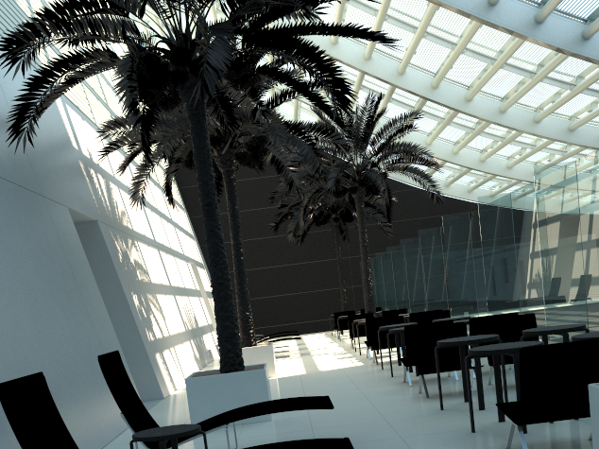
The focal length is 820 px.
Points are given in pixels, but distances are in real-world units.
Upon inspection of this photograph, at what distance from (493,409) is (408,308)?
12653 millimetres

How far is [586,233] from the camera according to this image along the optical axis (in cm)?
997

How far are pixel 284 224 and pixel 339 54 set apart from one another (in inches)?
518

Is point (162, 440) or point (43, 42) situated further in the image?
point (43, 42)

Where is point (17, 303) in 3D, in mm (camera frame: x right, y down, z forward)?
(-2865, 793, 8354)

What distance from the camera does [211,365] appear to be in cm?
2192

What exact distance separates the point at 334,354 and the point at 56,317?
11.8 m

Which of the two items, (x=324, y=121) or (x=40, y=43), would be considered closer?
(x=40, y=43)

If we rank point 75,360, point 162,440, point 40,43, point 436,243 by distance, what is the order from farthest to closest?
1. point 436,243
2. point 40,43
3. point 75,360
4. point 162,440

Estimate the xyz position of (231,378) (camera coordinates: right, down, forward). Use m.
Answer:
(-0.84, 1.85, 9.92)

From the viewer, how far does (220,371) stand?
10.5 meters

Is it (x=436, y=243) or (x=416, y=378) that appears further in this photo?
(x=436, y=243)

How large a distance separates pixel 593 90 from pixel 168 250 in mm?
11523

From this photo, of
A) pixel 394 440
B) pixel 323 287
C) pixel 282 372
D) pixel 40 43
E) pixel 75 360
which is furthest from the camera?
pixel 323 287

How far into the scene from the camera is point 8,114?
1117 centimetres

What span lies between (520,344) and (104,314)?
6.71 metres

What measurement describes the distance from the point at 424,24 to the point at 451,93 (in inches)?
163

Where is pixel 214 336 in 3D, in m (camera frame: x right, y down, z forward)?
(-2.83, 3.68, 27.45)

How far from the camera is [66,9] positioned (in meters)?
10.7

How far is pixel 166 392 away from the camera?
1465 cm

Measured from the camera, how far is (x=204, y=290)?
3013cm

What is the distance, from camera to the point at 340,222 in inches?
1333

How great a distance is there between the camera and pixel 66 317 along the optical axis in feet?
32.8
